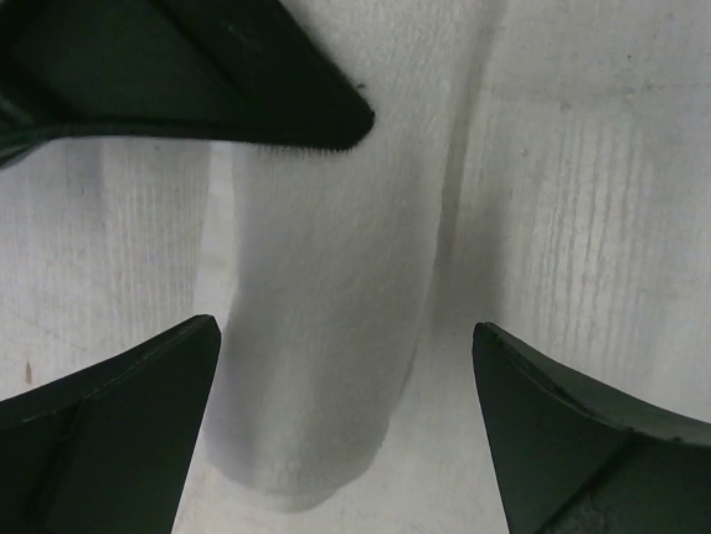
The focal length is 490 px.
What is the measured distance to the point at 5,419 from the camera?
7.4 centimetres

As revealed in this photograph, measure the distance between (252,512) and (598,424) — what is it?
8.07 inches

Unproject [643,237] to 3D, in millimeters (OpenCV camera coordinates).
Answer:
(105, -11, 175)

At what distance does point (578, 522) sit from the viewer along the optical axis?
76 millimetres

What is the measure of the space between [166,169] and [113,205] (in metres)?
0.032

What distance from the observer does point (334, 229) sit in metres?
0.153

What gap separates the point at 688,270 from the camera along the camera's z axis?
0.174 meters

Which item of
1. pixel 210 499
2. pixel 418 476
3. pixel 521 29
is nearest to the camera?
pixel 521 29

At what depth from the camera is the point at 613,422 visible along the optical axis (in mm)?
73

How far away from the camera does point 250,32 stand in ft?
0.406

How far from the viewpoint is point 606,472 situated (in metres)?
0.068

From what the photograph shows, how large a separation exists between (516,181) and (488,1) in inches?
2.52

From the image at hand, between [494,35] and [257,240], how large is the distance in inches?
4.37

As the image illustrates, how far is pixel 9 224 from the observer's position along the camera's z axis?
0.760 ft

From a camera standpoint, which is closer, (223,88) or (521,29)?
(223,88)

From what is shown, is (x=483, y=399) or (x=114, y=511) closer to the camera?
(x=114, y=511)

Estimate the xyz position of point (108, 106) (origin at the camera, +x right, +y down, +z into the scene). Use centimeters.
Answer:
(-6.1, -4.0, 12.1)

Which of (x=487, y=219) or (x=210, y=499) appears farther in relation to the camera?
(x=210, y=499)

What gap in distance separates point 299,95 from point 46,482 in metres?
0.104

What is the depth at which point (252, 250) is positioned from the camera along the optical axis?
157mm

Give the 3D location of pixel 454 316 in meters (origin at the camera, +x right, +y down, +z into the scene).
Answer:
(0.040, 0.020, 0.195)

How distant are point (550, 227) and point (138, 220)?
6.81 inches

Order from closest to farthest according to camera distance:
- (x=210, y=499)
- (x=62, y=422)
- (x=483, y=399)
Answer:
(x=62, y=422) → (x=483, y=399) → (x=210, y=499)
